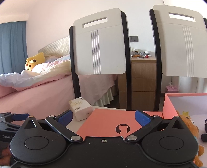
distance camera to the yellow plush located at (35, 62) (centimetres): 102.4
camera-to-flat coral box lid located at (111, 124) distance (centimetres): 32.0
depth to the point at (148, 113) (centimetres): 33.9
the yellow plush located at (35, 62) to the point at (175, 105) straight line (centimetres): 148.5
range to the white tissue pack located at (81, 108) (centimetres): 39.9
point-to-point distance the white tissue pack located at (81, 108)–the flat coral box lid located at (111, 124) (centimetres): 15.3
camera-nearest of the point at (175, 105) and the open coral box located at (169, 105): open coral box located at (169, 105)
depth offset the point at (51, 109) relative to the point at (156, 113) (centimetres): 6.9
